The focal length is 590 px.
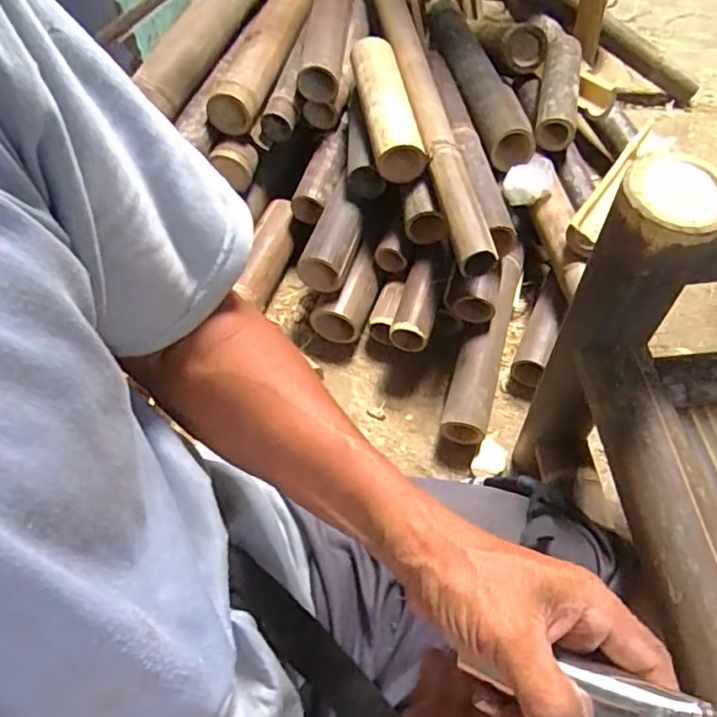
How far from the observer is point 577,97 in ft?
3.18

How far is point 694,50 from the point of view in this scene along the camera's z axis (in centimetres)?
136.6

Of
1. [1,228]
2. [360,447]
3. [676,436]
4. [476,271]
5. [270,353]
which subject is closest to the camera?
[1,228]

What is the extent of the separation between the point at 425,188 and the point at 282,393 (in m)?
0.54

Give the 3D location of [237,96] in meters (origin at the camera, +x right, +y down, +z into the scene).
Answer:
(-0.169, -0.380, 0.884)

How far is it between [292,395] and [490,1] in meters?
1.41

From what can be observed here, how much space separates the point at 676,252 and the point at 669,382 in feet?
0.45

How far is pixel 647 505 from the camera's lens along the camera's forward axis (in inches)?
16.29

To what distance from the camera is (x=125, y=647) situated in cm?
24.2

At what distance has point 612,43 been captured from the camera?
4.077ft

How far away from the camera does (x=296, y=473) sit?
0.34 meters

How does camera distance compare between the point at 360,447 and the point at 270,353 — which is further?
the point at 270,353

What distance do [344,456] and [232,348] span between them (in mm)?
95

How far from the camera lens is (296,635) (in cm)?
41.1

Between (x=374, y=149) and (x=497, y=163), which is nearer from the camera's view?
(x=374, y=149)

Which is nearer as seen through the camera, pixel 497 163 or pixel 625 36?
pixel 497 163

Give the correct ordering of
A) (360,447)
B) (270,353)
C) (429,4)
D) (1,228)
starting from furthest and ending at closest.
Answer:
(429,4), (270,353), (360,447), (1,228)

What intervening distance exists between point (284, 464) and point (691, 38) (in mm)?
1615

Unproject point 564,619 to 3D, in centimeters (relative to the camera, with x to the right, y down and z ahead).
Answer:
(9.9, 12.4, 26.6)

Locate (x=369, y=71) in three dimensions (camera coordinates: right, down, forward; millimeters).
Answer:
(21, -420, 863)

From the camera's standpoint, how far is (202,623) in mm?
310

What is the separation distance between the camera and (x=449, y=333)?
86.9 cm

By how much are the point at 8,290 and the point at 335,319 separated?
66.3cm
